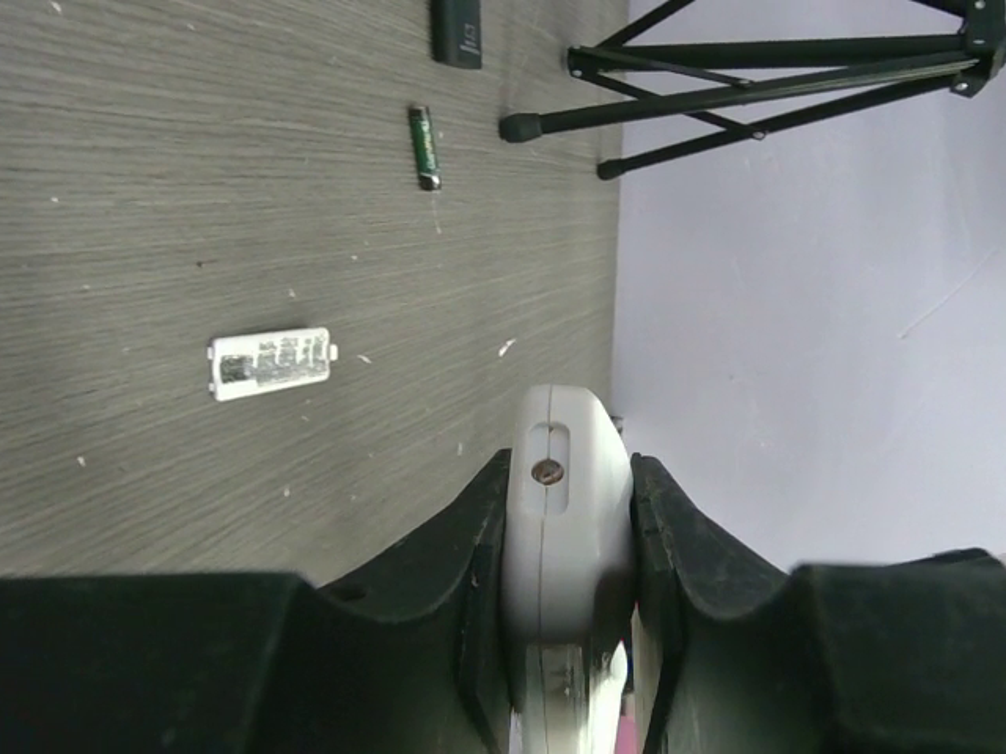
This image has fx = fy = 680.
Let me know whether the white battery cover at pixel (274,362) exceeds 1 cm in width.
yes
